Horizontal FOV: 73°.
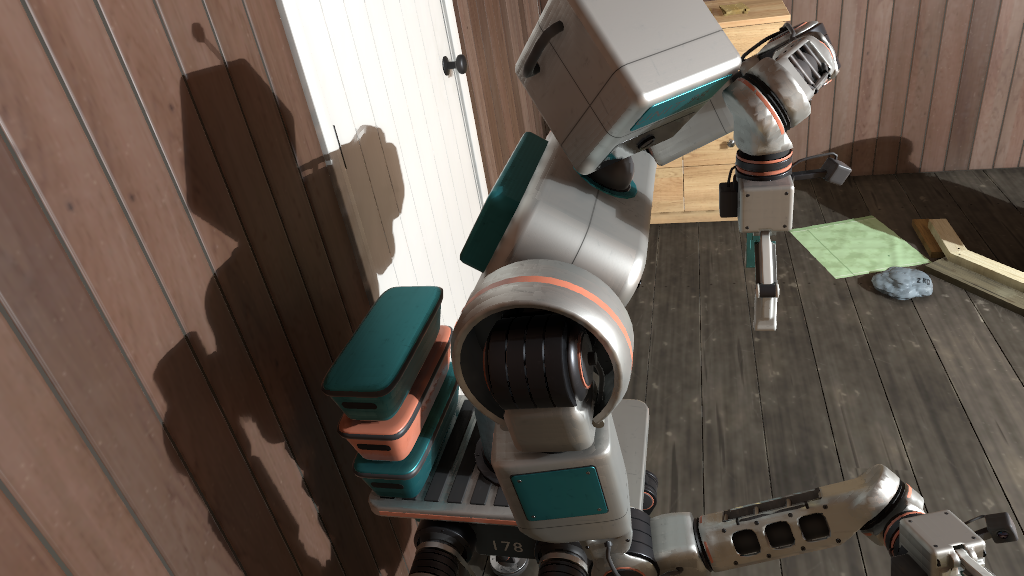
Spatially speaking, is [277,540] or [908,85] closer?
[277,540]

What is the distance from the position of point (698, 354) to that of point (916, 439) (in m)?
0.672

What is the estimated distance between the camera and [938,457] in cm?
179.2

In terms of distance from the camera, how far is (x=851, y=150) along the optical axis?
125.37 inches

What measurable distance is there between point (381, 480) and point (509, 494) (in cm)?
40.6

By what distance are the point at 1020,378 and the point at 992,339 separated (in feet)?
0.622

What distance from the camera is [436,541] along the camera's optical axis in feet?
3.914

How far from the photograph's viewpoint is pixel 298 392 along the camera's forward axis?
1.218 m

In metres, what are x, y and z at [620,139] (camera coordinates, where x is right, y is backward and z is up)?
(0.124, -0.783, 0.169)

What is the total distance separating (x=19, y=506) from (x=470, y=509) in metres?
0.647

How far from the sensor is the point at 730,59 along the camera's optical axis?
2.534ft

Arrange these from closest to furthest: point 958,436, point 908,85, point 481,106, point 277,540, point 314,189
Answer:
1. point 277,540
2. point 314,189
3. point 958,436
4. point 481,106
5. point 908,85

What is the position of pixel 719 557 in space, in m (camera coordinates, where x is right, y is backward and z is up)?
(0.273, -0.906, -0.355)

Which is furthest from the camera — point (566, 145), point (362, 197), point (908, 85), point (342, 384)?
point (908, 85)

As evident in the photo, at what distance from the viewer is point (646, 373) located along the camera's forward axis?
2.259 meters

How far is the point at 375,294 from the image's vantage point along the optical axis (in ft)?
4.864

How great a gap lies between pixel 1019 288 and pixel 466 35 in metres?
1.992

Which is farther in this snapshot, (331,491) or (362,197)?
(362,197)

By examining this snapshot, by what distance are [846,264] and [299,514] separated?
222.4 centimetres

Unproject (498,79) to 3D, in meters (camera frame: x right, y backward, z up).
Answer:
(-0.049, -2.488, 0.754)

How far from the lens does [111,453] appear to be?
82.9 cm

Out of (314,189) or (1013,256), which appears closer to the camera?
(314,189)

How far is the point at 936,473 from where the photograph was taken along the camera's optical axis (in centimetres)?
175.0
